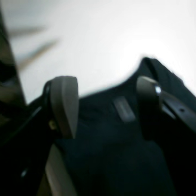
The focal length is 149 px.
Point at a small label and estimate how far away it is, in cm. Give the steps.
Location: (124, 108)
Endpoints: (117, 97), (130, 121)
Span in pixels = √((130 - 117)² + (121 - 97)²) = 27 px
Real span ≈ 4.6 cm
Distance from the camera = focal length × real span / span in pixels = 149 × 4.6 / 27 = 25.4 cm
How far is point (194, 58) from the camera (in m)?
0.295
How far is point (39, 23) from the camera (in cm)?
34.1
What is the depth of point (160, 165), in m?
0.205
